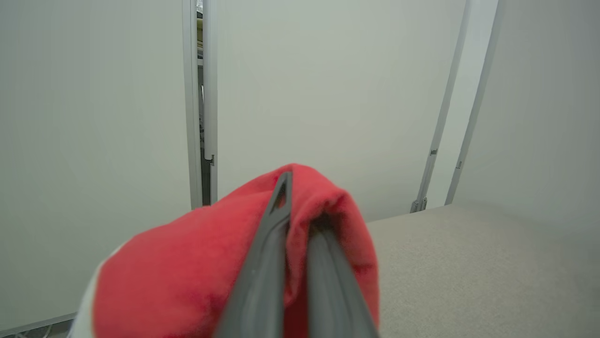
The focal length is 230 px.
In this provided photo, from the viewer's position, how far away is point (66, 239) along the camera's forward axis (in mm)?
539

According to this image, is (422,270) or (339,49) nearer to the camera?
(422,270)

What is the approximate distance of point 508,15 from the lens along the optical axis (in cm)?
78.6

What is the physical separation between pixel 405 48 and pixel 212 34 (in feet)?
2.231

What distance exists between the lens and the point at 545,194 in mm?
736

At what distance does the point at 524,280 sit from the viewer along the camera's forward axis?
0.451m

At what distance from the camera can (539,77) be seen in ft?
2.398

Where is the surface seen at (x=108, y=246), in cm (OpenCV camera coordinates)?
(-51.0, 21.5, 59.1)

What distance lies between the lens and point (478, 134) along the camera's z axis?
94.2 cm

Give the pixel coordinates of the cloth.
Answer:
(197, 263)

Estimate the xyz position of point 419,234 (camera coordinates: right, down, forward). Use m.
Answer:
(0.320, 0.180, 0.596)

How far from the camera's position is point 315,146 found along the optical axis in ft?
2.632

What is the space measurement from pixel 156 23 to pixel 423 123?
3.402ft

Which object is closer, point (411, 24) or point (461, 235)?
point (461, 235)

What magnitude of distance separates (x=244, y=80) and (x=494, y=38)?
0.972m

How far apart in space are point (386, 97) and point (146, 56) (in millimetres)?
776

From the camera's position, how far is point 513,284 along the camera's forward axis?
439 mm

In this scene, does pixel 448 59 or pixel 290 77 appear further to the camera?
pixel 448 59
